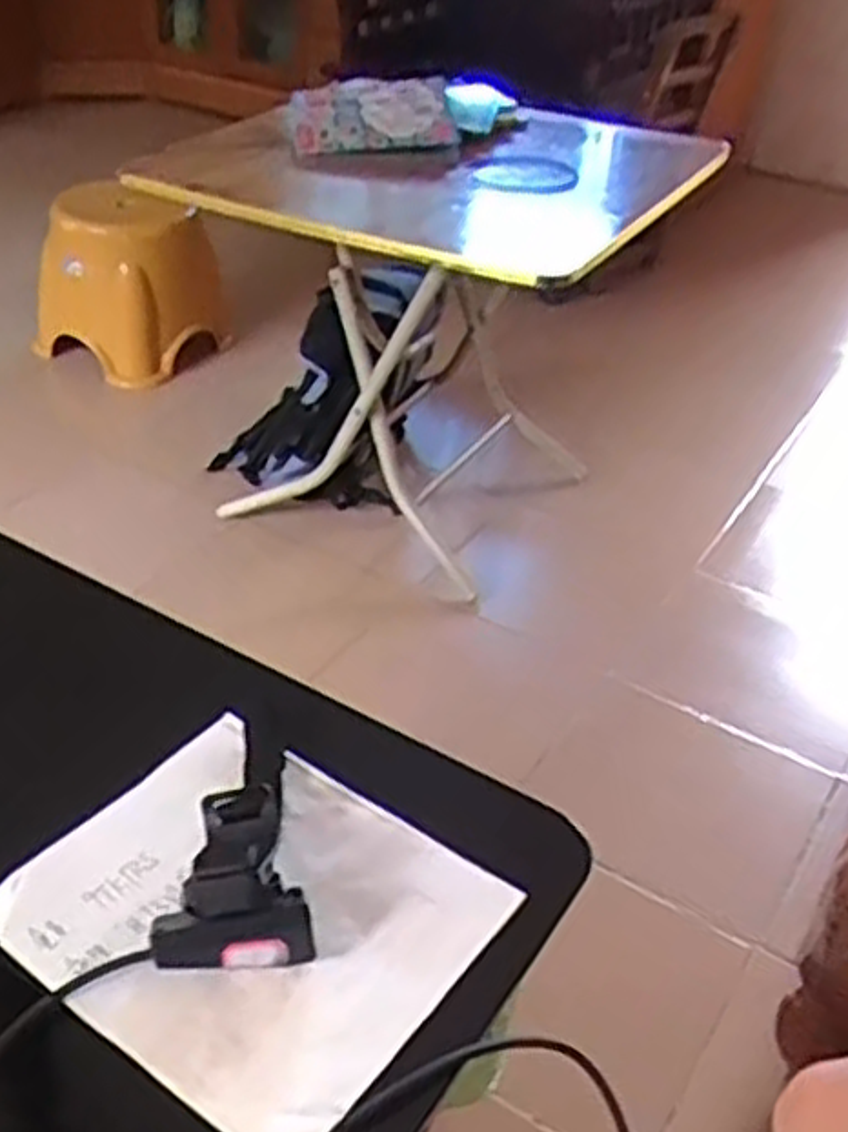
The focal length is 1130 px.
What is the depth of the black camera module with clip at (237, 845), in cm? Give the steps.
Opposite edges: (246, 718), (284, 967)
Real size ~ 12.0 cm
Apparent size = sqrt((284 - 246)**2 + (967 - 718)**2) = 252 px
Depth = focal length * real size / apparent size = 1130 * 12.0 / 252 = 53.8 cm
